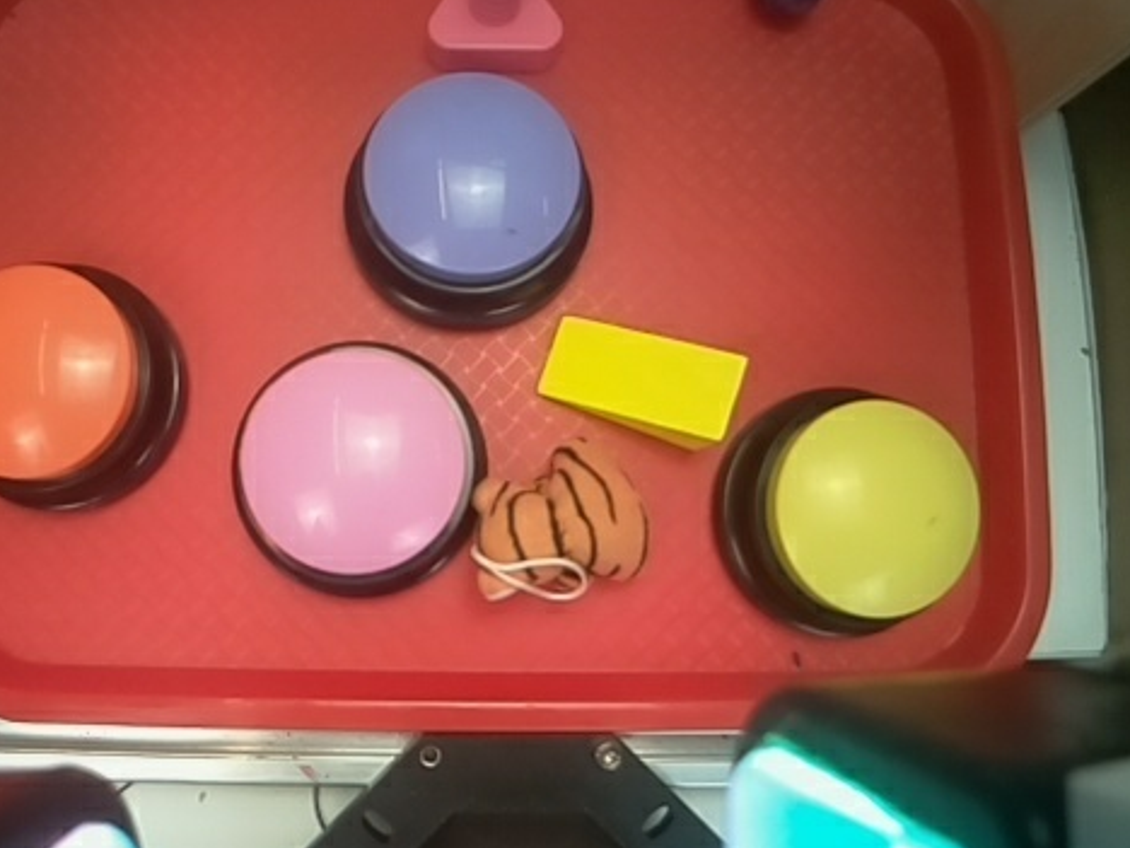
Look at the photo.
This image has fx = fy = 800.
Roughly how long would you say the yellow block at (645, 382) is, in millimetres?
67 millimetres.
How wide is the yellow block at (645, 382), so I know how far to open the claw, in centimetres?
3.3 centimetres.
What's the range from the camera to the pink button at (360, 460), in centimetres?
26.1 centimetres.
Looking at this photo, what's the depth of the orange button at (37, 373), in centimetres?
26.8 centimetres.
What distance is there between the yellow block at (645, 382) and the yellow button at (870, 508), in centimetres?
8.5 centimetres.
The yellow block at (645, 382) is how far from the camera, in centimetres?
27.9 centimetres.
